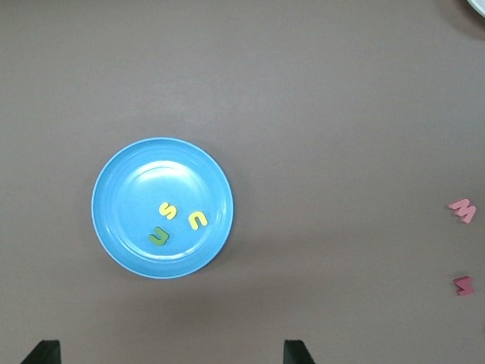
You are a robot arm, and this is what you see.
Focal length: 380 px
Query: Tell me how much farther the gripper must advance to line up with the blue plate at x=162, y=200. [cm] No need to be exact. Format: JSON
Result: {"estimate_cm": 38}
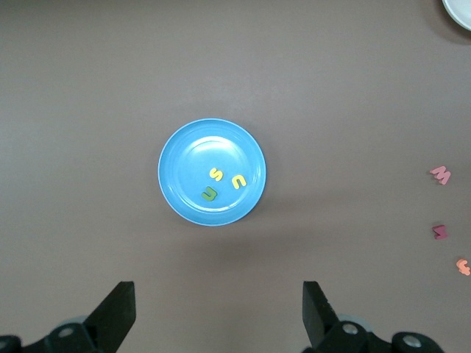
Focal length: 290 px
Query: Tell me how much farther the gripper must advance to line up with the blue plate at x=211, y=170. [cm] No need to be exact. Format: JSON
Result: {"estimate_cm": 38}
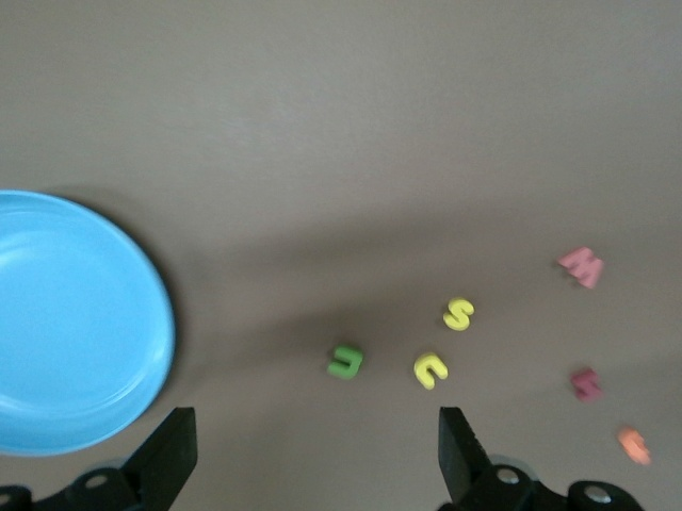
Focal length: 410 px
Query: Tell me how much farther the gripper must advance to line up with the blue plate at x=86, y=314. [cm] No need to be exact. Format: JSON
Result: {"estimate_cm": 15}
